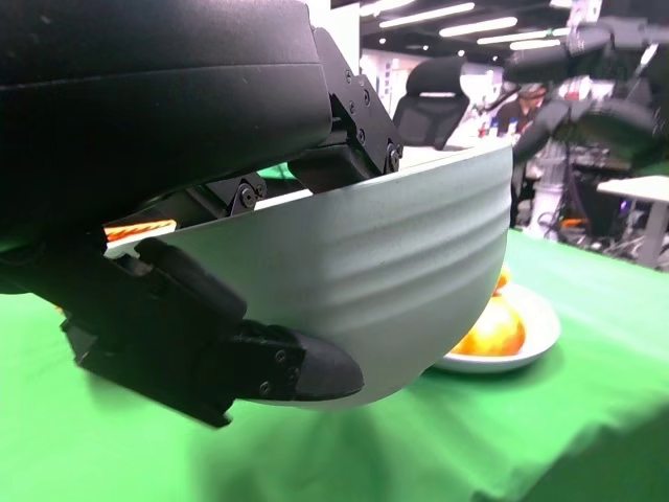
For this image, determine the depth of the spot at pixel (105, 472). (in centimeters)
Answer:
approx. 25.5 centimetres
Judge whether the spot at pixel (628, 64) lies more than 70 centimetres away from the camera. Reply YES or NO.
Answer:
NO
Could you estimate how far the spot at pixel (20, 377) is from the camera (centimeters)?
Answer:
approx. 33.3 centimetres
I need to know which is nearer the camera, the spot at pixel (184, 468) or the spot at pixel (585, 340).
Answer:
the spot at pixel (184, 468)
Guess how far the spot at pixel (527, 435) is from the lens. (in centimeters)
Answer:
approx. 30.1 centimetres
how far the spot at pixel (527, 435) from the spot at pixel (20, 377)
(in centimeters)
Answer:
approx. 40.5 centimetres
